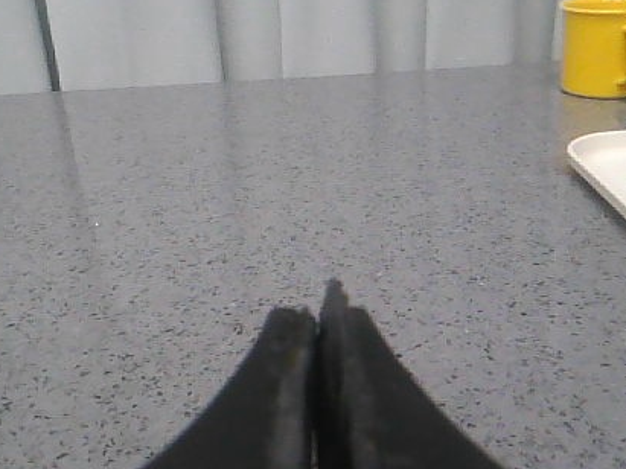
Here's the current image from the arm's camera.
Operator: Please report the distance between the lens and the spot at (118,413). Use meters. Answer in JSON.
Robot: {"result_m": 0.262}
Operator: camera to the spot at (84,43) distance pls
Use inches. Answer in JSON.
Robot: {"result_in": 27.2}
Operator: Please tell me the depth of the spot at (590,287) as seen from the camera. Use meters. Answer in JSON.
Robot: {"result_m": 0.320}
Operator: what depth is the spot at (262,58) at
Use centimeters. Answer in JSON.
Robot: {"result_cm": 71.2}
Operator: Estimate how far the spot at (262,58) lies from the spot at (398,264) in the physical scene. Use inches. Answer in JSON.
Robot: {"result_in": 16.4}
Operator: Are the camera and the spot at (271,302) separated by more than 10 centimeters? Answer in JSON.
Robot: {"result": true}
